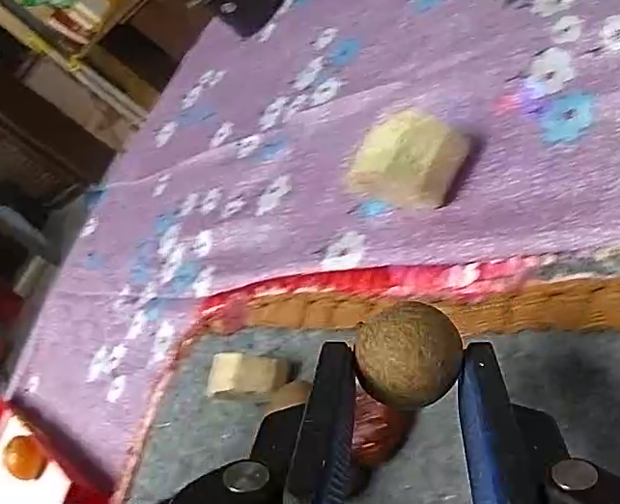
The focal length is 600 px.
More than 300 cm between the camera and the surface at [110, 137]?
Yes

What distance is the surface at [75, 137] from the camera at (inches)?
The camera is 148.0 in from the surface at [75, 137].

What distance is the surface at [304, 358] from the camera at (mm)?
226 mm, roughly.

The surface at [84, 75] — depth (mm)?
2130 mm from the camera.

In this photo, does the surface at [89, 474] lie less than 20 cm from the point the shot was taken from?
No

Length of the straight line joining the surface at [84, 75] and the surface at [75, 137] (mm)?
Looks like 1779 mm.

